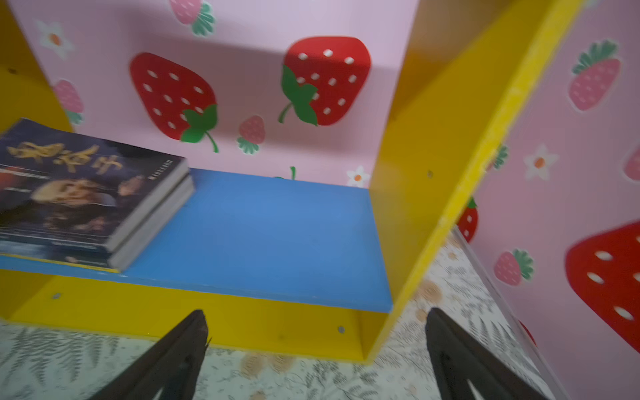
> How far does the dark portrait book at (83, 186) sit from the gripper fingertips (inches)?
roughly 12.4in
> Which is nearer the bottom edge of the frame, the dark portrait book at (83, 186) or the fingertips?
the fingertips
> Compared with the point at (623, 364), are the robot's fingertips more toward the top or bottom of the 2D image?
top
